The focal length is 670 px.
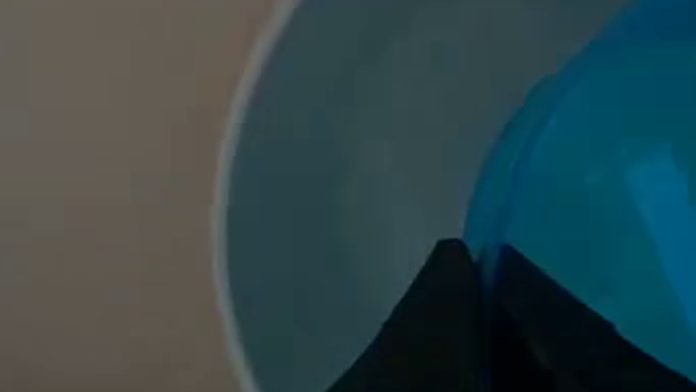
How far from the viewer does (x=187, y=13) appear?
0.715 feet

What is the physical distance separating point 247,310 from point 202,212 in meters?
0.067

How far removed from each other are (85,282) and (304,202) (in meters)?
0.092

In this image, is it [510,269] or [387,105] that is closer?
[510,269]

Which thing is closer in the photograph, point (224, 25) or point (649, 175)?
point (649, 175)

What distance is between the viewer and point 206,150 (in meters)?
0.227

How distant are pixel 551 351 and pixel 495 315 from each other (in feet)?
0.050

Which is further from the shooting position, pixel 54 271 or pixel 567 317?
pixel 54 271

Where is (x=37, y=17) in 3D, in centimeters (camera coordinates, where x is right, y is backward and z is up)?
(-9.7, -21.9, 5.7)

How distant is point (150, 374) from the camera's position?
243 millimetres

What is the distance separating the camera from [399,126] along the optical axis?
8.17 inches

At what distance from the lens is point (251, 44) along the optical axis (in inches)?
8.65

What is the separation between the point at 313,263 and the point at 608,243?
8.7cm

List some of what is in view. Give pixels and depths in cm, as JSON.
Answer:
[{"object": "larger white-grey bowl", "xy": [364, 128], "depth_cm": 20.3}]

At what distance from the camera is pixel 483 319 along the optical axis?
0.267 ft

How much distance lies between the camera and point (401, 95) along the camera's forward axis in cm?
20.5

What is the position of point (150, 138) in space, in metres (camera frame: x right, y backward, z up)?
(-0.064, -0.226, 0.019)

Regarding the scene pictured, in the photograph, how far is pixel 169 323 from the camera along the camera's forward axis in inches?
9.42
